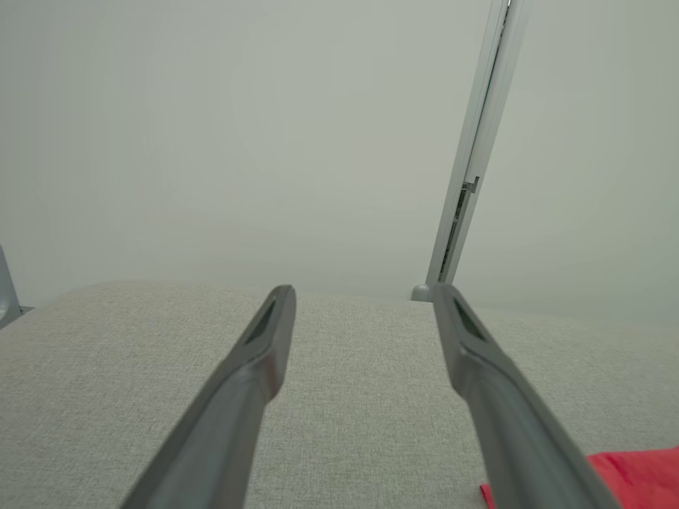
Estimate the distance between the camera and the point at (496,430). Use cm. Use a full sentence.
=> The camera sees the point at (496,430) at a depth of 6.0 cm.
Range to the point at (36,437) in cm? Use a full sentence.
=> The z-distance from the camera to the point at (36,437) is 23.0 cm.
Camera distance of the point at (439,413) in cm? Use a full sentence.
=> The point at (439,413) has a depth from the camera of 26.3 cm.
